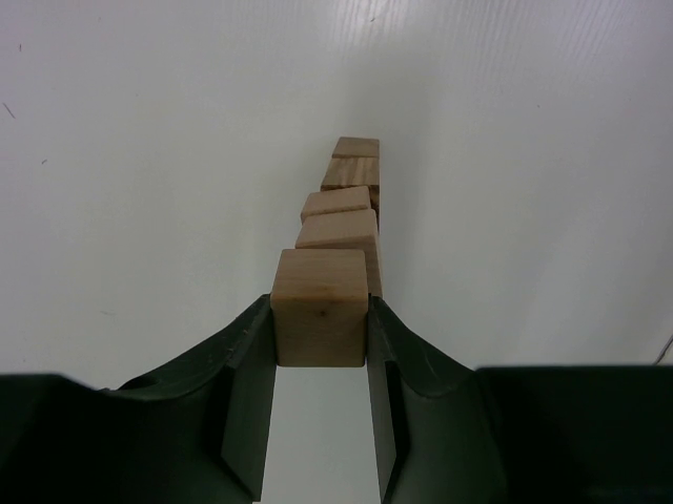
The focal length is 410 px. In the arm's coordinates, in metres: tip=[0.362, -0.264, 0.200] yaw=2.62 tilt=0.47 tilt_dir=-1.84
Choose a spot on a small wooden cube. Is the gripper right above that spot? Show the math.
Small wooden cube: at (351, 172)
Going straight down, the gripper lands at: (321, 303)
Gap right in the picture ≈ 0.001 m
Gap up in the picture ≈ 0.026 m
Picture right, in the arm's axes = (cos(yaw), sin(yaw)) = (cos(2.62), sin(2.62)) = (-0.867, 0.498)
Picture up, in the arm's axes = (-sin(yaw), cos(yaw)) = (-0.498, -0.867)
Move = gap right * picture right + gap up * picture up = 0.001 * (-0.867, 0.498) + 0.026 * (-0.498, -0.867) = (-0.014, -0.022) m
New position = tip + move = (0.362, -0.264) + (-0.014, -0.022) = (0.348, -0.286) m
Length of the move = sqrt((-0.014)^2 + (-0.022)^2) = 0.026 m
Lined up (within 0.02 m)? 0.026 >= 0.02, so no
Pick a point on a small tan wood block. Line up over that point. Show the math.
Small tan wood block: at (353, 198)
Going straight down, the gripper lands at: (321, 303)
Gap right in the picture ≈ 0.006 m
Gap up in the picture ≈ 0.023 m
Picture right, in the arm's axes = (cos(yaw), sin(yaw)) = (cos(2.62), sin(2.62)) = (-0.867, 0.498)
Picture up, in the arm's axes = (-sin(yaw), cos(yaw)) = (-0.498, -0.867)
Move = gap right * picture right + gap up * picture up = 0.006 * (-0.867, 0.498) + 0.023 * (-0.498, -0.867) = (-0.017, -0.017) m
New position = tip + move = (0.362, -0.264) + (-0.017, -0.017) = (0.345, -0.281) m
Length of the move = sqrt((-0.017)^2 + (-0.017)^2) = 0.024 m
Already lined up (within 0.02 m)? 0.024 >= 0.02, so no
